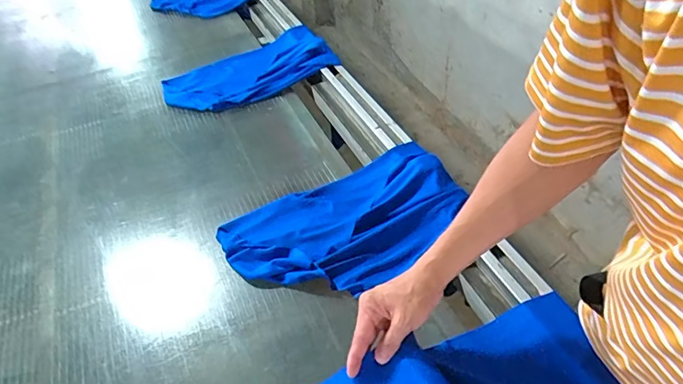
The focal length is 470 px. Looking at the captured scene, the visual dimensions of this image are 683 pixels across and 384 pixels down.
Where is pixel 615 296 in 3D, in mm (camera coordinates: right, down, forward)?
(240, 92, 421)

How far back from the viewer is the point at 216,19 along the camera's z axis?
4.375 feet

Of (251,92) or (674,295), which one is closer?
(674,295)

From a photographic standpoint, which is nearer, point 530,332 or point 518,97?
point 530,332

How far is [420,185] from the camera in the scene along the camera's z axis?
79.5cm

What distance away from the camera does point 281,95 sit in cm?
105.5

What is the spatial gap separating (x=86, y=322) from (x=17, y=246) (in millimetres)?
230

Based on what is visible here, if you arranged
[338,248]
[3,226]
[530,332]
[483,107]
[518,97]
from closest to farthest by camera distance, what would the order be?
[530,332], [338,248], [3,226], [518,97], [483,107]

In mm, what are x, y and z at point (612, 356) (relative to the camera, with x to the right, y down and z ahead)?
(297, 180, 528)

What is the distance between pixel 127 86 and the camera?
3.649 ft

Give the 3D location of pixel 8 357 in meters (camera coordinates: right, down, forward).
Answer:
(-0.465, 0.231, 0.649)

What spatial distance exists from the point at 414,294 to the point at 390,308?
3.4cm

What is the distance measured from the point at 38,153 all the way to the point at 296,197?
578 millimetres

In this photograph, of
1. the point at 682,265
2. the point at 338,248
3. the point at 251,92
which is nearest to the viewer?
the point at 682,265

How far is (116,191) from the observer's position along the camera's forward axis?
0.88 metres

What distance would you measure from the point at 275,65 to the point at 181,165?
35.2 centimetres

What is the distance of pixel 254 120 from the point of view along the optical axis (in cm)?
99.9

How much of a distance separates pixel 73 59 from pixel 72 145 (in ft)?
1.33

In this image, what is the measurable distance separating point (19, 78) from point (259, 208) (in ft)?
2.66

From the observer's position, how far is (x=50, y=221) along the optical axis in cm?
83.2

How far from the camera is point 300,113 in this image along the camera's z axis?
1.04m

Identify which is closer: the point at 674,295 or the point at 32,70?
the point at 674,295

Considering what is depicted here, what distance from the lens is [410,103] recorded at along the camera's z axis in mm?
2256
